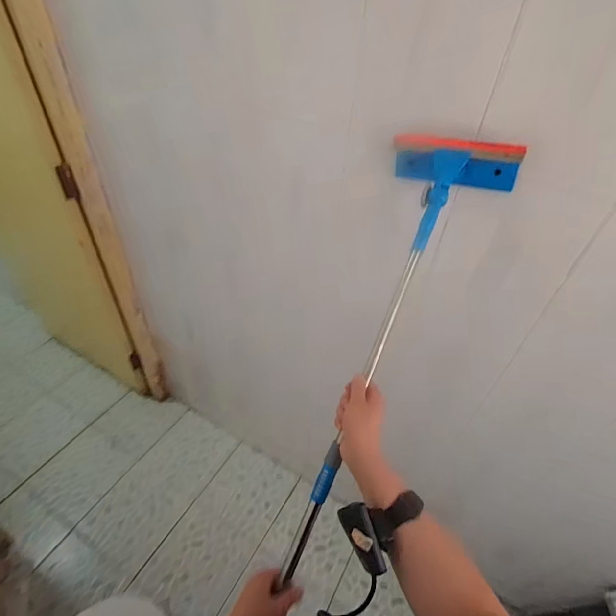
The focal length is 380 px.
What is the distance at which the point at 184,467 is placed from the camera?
1589mm

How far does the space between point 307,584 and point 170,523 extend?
0.55m

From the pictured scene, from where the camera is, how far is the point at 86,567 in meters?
1.32

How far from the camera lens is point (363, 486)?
47.3cm

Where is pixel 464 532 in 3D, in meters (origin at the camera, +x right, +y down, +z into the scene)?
(0.377, 0.538, 0.908)

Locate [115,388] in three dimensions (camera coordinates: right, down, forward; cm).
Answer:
(-93.5, 39.0, 184.0)

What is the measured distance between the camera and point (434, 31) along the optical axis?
0.52 metres

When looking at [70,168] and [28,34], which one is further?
[70,168]

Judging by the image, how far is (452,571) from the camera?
39.5 cm

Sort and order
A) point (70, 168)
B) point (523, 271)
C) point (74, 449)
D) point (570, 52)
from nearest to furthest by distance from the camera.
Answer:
point (570, 52)
point (523, 271)
point (70, 168)
point (74, 449)

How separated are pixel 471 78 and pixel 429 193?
0.16m

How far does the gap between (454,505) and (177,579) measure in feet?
3.27

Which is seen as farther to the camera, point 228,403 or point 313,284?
point 228,403

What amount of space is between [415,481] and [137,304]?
1120mm

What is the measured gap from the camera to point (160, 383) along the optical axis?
1.73m

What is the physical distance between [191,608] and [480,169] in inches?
59.74

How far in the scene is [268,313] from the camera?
90.8 centimetres

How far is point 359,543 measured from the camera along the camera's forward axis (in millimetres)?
415

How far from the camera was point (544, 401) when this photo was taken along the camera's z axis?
2.570 feet

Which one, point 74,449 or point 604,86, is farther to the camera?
point 74,449

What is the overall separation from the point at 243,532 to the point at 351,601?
0.45 meters

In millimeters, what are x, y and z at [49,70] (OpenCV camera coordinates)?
(-611, -560, 892)

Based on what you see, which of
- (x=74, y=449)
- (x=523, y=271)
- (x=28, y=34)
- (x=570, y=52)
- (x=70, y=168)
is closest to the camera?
(x=570, y=52)
